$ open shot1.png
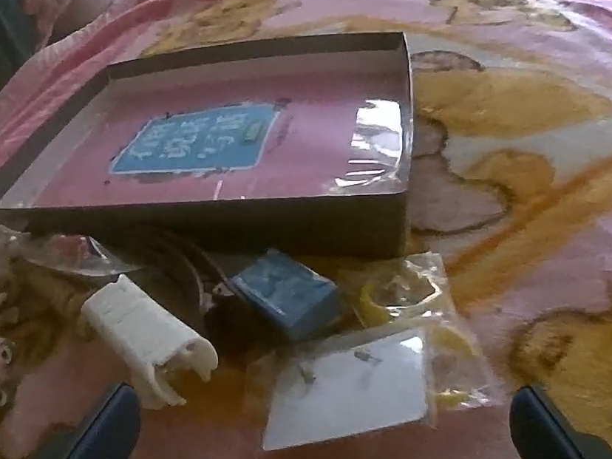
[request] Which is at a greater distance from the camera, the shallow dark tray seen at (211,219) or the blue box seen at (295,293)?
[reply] Farther: the shallow dark tray
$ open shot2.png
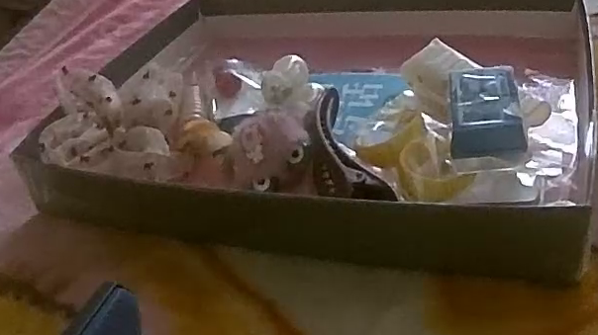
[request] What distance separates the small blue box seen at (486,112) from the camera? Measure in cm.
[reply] About 24.5 centimeters.
